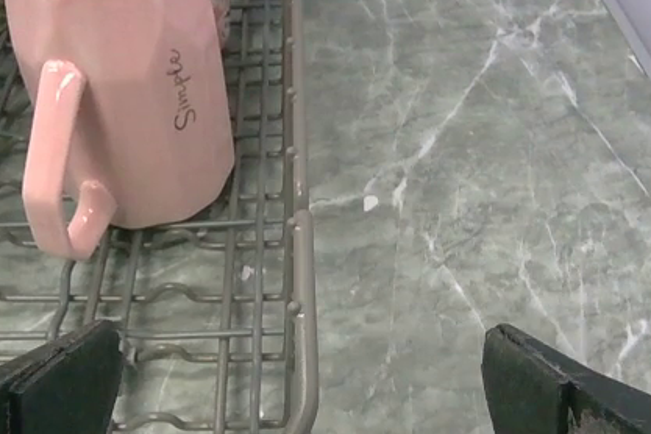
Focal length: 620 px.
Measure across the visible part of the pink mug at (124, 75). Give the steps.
Real size ≈ 7.4 cm
Edge pixels: (25, 85), (222, 67)
Size in pixels = √((222 − 25)² + (85 − 67)²) = 198 px
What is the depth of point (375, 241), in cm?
30.2
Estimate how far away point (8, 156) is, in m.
0.313
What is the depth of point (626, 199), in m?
0.330
